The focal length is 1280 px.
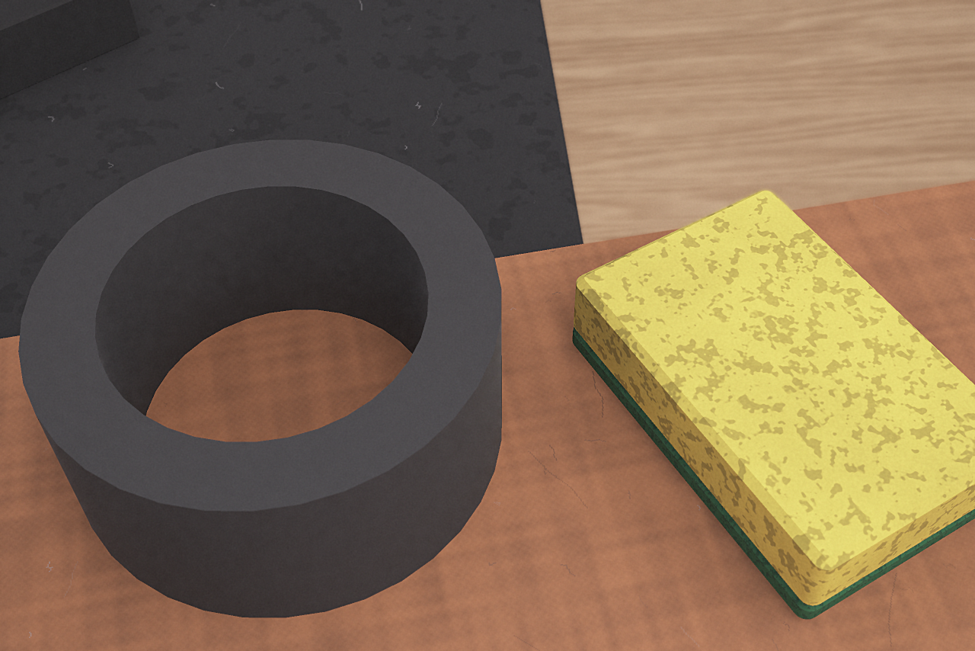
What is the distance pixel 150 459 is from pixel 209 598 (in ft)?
0.140

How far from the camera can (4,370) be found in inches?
13.49

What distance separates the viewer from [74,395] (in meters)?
0.278

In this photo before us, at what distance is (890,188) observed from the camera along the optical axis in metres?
1.696

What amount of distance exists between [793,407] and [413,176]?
4.25 inches

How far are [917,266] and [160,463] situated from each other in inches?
8.56

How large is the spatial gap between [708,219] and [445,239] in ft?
0.250

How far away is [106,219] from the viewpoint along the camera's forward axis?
31.1cm

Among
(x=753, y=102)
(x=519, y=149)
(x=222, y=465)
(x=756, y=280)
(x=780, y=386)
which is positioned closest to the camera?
(x=222, y=465)

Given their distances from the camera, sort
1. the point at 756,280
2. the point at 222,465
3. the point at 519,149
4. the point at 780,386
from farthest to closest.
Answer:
the point at 519,149, the point at 756,280, the point at 780,386, the point at 222,465

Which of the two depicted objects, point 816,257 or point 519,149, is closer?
point 816,257

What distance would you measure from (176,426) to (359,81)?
14.3 centimetres

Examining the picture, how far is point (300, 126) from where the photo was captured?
1.331 feet

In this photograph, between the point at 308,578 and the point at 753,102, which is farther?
the point at 753,102

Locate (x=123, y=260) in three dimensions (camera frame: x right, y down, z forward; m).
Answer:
(-0.086, -0.015, 0.304)

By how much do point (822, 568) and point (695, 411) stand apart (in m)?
0.047

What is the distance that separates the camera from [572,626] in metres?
0.294

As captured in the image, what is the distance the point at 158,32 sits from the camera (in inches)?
17.17

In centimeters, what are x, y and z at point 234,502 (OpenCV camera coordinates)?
(-5.1, 3.6, 26.0)

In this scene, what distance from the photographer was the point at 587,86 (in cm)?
183.1

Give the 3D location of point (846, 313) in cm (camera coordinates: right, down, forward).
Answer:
(8.9, -0.3, 31.7)

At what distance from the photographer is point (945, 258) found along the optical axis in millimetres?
364

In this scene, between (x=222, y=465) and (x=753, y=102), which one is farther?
(x=753, y=102)
